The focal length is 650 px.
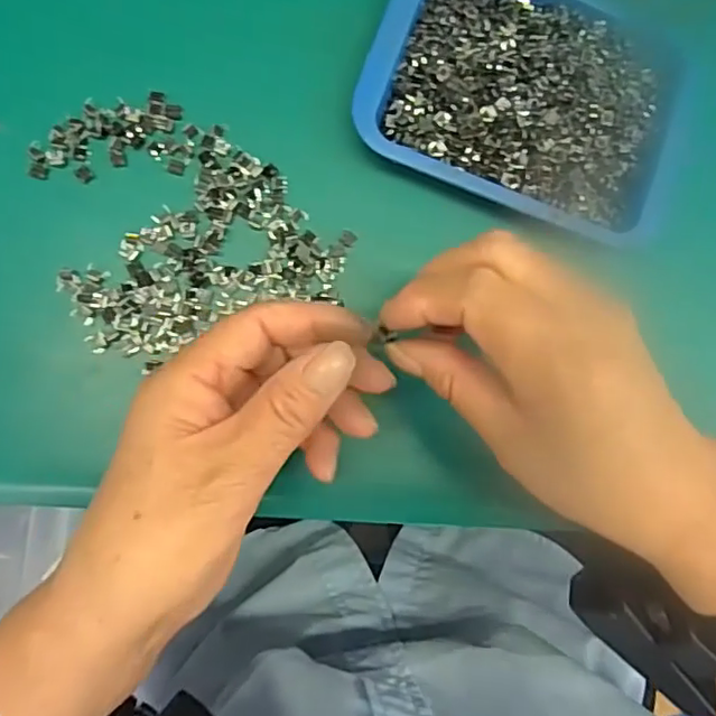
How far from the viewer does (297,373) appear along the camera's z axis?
222mm

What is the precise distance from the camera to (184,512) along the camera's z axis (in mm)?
212

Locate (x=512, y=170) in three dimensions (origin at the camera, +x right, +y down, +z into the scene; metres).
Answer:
(0.074, -0.089, 0.295)

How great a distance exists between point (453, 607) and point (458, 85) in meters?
0.31

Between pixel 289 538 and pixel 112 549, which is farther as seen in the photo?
pixel 289 538

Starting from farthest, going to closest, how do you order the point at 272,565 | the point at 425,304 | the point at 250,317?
the point at 272,565 → the point at 250,317 → the point at 425,304

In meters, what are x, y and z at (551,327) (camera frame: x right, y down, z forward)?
(0.060, -0.010, 0.194)

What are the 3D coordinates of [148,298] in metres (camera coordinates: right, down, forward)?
(-0.092, -0.028, 0.301)

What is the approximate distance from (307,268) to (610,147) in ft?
0.52

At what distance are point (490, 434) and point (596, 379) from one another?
4.7 cm

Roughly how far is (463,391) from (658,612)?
119 millimetres

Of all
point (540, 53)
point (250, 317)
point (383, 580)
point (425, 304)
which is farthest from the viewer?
point (383, 580)

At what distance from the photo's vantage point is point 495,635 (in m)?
0.34

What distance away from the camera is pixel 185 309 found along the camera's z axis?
0.984ft

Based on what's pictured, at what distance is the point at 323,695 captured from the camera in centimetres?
29.0

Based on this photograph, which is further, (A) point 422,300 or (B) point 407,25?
(B) point 407,25

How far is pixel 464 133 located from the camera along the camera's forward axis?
0.971ft

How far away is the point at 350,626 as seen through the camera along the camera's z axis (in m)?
0.39

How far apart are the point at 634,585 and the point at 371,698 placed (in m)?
0.12

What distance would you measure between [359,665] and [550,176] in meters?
0.26

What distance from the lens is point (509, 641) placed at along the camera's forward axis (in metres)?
0.34

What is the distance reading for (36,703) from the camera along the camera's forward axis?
22.5 centimetres
